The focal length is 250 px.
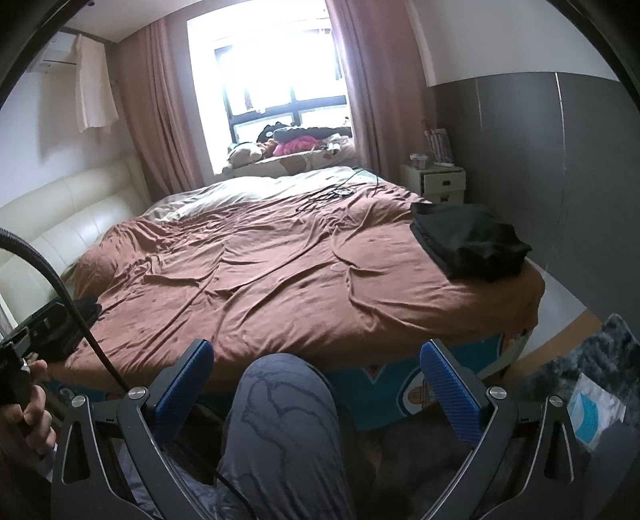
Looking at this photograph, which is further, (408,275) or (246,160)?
(246,160)

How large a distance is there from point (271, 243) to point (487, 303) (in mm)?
544

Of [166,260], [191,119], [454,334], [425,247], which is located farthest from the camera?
[191,119]

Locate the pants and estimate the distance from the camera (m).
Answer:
[468,243], 0.421 m

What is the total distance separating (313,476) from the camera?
0.583 ft

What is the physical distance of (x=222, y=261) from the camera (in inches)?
25.43

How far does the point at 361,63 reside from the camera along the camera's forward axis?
1575mm

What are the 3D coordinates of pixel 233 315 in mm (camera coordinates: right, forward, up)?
(-149, 435, -87)

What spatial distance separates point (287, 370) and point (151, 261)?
74.3 centimetres

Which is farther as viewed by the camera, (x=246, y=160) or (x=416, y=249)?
(x=246, y=160)

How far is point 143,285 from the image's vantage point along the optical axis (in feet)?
2.04

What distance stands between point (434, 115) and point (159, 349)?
2516mm

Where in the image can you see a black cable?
(339, 192)

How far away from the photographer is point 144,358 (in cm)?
36.6

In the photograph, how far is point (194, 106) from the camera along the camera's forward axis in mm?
1522

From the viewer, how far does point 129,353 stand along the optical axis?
380mm

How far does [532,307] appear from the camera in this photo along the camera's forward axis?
1.190 ft

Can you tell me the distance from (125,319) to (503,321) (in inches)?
32.13

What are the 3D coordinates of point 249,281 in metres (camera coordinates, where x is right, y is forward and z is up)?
(-0.141, 0.526, -0.031)
